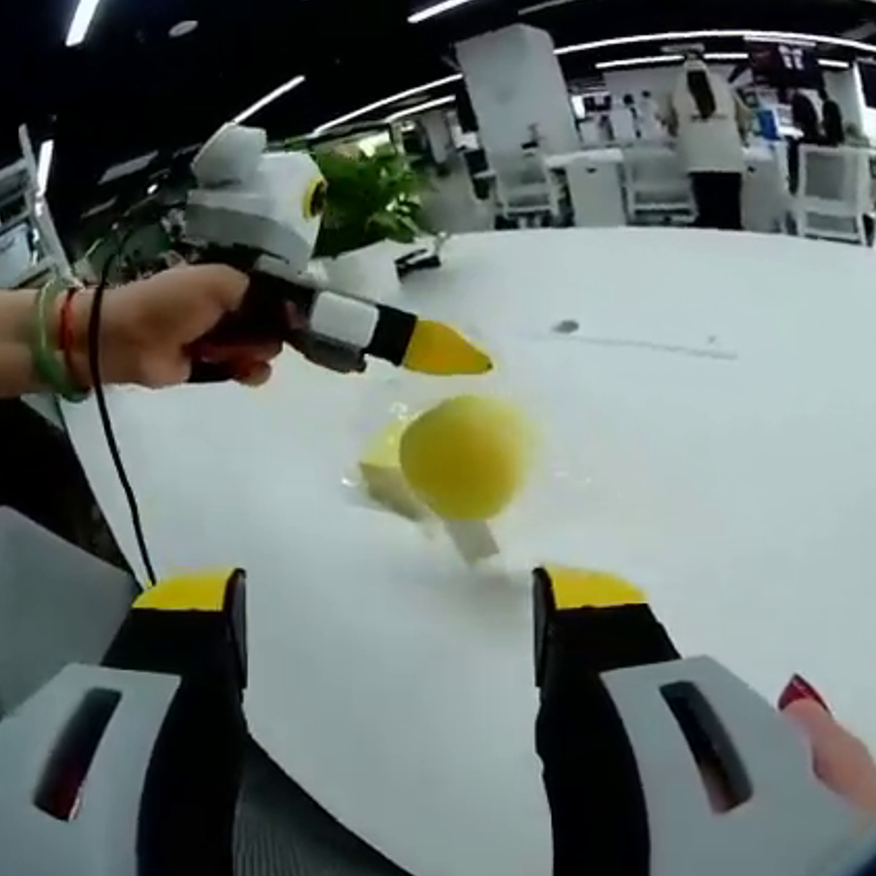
the round yellow silicone block how wide
(Unit: cm) -> 7.5
Looking at this photo, what's the depth of the round yellow silicone block? (Unit: cm) -> 24.0
